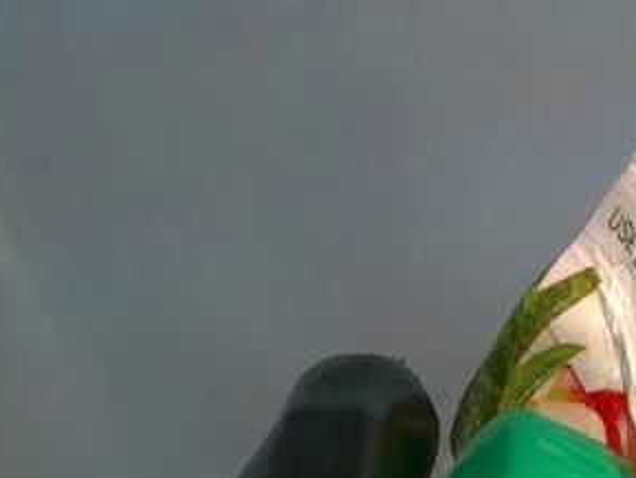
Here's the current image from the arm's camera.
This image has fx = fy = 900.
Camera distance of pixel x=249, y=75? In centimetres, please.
20.0
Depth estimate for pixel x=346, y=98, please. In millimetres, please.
208
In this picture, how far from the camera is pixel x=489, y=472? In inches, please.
2.7
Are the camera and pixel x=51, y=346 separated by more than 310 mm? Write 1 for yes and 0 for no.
0
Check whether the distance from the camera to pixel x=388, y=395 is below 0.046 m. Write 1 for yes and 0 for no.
0
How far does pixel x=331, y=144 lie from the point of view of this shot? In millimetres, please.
212
